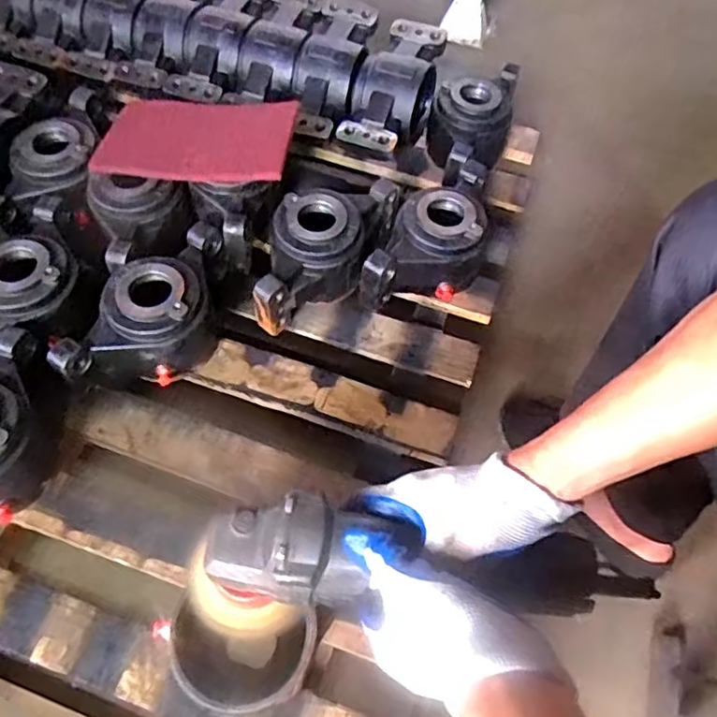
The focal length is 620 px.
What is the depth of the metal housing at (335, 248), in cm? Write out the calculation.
Opposite edges: (395, 185), (264, 330)
True size ≈ 23.6 cm
Size in pixels = √((395 - 264)² + (330 - 185)²) = 195 px
Depth = focal length × true size / size in pixels = 620 × 23.6 / 195 = 75.0 cm
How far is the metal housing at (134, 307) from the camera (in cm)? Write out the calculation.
Opposite edges: (48, 346), (215, 346)
True size ≈ 18.4 cm
Size in pixels = 215 - 48 = 167 px
Depth = focal length × true size / size in pixels = 620 × 18.4 / 167 = 68.3 cm
